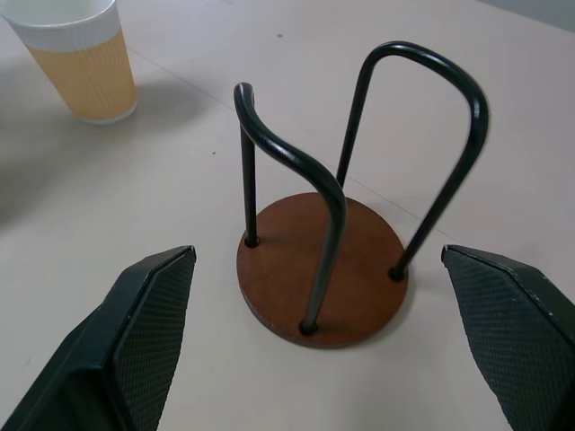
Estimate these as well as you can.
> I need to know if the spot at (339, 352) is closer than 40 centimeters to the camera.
Yep.
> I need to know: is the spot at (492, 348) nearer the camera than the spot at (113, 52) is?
Yep.
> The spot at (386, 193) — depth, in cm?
26.6 centimeters.
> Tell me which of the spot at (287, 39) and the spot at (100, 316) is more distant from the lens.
The spot at (287, 39).
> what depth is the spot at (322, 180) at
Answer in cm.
10.3 centimeters.
